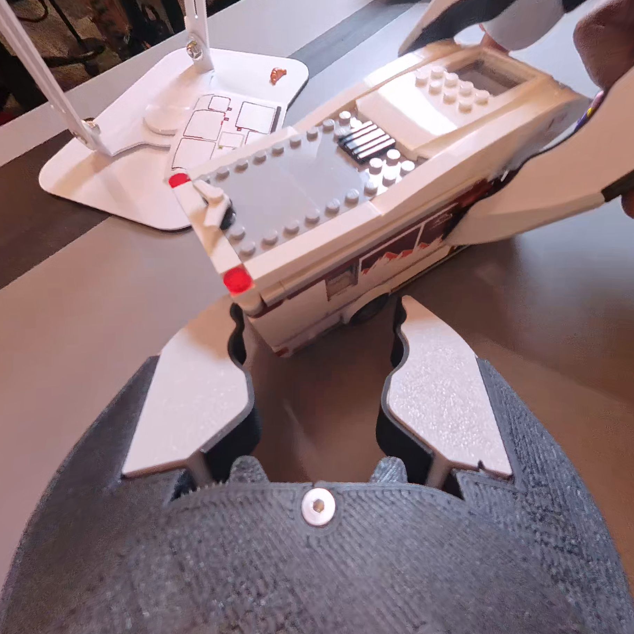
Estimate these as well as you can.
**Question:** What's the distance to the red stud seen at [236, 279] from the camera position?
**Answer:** 8.6 cm

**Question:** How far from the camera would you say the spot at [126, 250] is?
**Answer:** 20.2 cm

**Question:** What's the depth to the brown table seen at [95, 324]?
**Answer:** 17.8 cm

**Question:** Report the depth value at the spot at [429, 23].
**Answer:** 12.3 cm

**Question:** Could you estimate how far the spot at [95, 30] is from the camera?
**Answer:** 192.1 cm

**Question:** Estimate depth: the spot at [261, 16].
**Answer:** 33.0 cm

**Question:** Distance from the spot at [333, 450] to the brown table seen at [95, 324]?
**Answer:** 16.6 cm

